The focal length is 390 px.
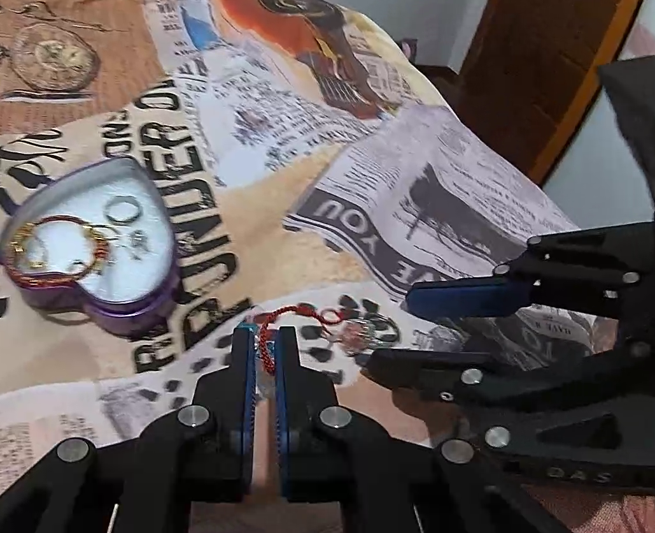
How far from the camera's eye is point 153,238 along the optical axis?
0.19 m

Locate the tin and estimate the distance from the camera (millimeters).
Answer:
(101, 245), 180 millimeters

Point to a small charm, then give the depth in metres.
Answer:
[359,331], 0.178 metres

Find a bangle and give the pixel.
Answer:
(56, 245)

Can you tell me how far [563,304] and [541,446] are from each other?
0.08m

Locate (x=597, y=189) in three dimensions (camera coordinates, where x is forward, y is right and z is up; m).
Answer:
(1.015, 0.875, 0.222)

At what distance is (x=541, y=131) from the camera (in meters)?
1.66

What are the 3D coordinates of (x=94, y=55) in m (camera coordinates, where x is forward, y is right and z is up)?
(0.403, -0.307, 0.286)

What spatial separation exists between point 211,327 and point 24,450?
0.361 ft

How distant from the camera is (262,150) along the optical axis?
27.7cm

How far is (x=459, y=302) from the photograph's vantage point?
174 mm

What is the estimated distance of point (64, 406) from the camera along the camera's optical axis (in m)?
0.14

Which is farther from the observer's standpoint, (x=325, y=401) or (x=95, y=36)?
(x=95, y=36)

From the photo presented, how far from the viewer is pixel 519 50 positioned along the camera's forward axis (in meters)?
1.61

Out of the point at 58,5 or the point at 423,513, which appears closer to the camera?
the point at 423,513

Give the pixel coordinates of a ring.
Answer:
(123,211)

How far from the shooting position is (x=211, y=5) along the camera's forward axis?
0.56 metres

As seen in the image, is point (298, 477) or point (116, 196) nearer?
point (298, 477)

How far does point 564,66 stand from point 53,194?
201.0 cm

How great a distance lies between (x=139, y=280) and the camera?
17.3 cm

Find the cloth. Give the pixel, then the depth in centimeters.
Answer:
(394, 188), 25.4 centimeters

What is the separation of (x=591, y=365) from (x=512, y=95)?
207.3 centimetres
